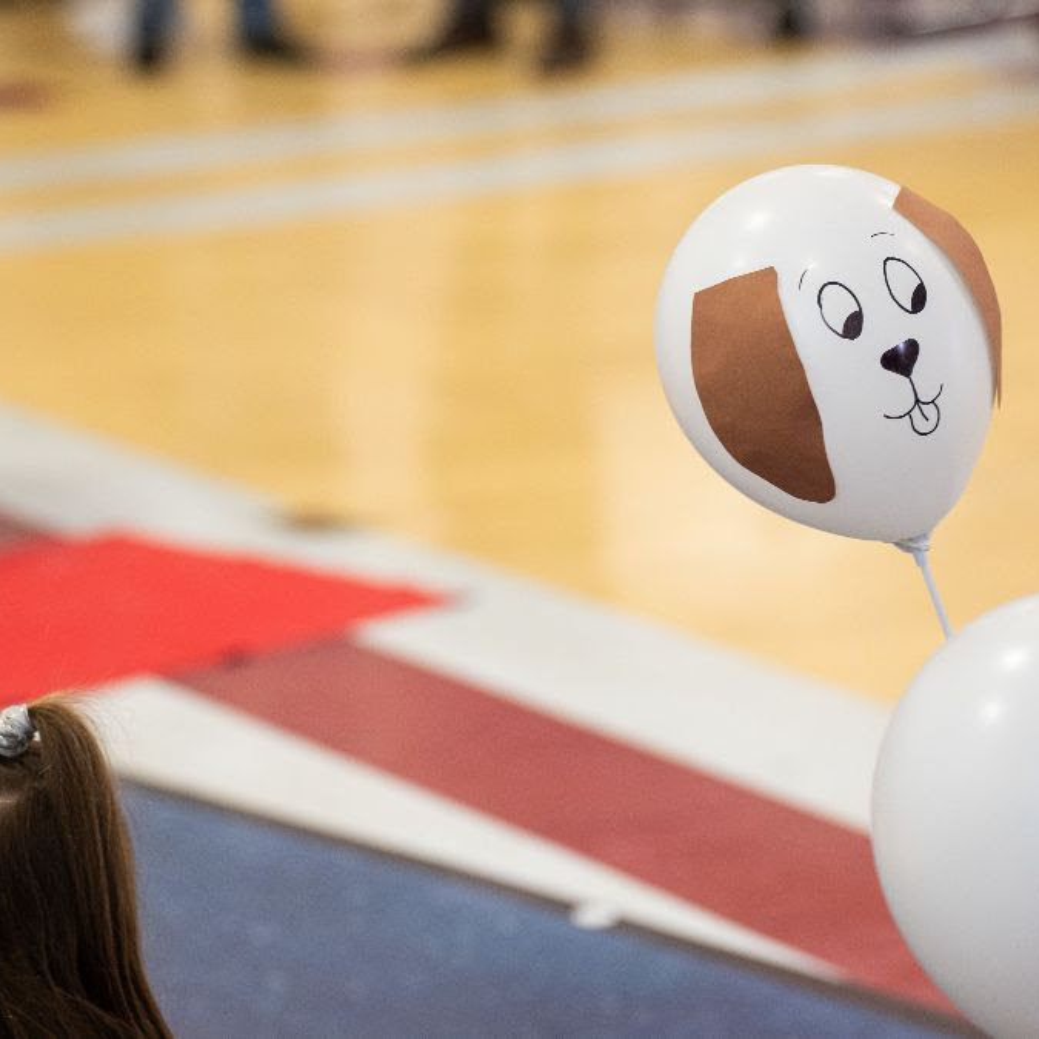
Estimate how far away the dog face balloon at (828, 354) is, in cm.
403.6
